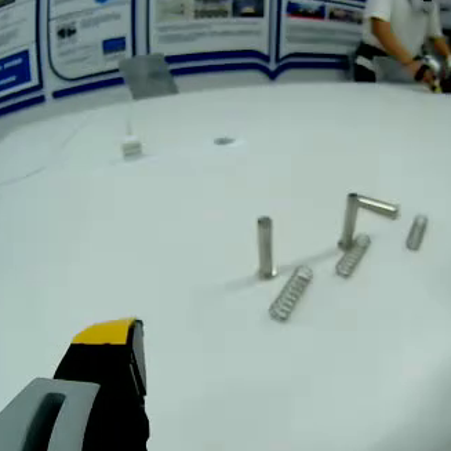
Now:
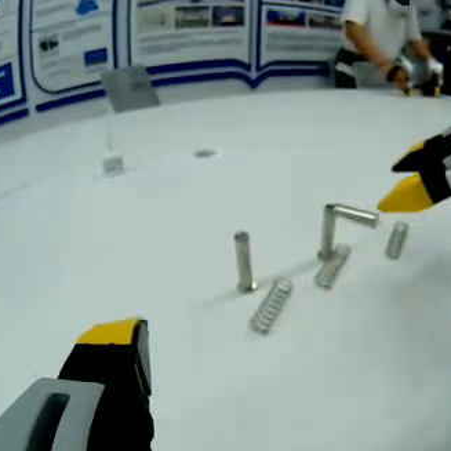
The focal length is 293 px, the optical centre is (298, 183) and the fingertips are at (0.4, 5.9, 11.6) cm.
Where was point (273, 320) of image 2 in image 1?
[292, 308]
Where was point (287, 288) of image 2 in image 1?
[308, 276]
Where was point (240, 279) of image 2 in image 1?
[260, 265]
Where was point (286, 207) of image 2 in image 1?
[306, 195]
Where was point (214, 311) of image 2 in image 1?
[232, 297]
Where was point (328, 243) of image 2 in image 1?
[349, 232]
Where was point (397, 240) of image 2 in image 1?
[417, 233]
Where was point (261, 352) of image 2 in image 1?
[277, 340]
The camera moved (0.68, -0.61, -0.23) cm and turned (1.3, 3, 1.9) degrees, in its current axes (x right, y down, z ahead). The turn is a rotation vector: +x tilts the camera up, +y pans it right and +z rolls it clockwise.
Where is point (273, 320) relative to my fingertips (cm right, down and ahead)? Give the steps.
In image 1: (292, 308)
Lens distortion: too large to triangulate
Estimated depth ~ 21.2 cm
Right of the camera ~ -1.9 cm
Down from the camera ~ 10.8 cm
Offset = (right, down, depth) - fingertips = (-1.9, 10.8, 21.2) - (0.4, 5.9, 11.6) = (-2.3, 4.9, 9.6) cm
Would closing now pinch that exact spot? no
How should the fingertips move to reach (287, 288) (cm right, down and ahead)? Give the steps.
In image 1: (308, 276)
Lens distortion: small
Corrected for the turn = (308, 276) rotated by (-1.3, -3, -1.9) degrees = (296, 283)
Parallax in x = 296 - 287 = 9 px, too small to triangulate
Estimated depth ~ 23.8 cm
Right of the camera ~ -0.9 cm
Down from the camera ~ 9.0 cm
Offset = (right, down, depth) - fingertips = (-0.9, 9.0, 23.8) - (0.4, 5.9, 11.6) = (-1.3, 3.1, 12.2) cm
Would closing now pinch that exact spot? no
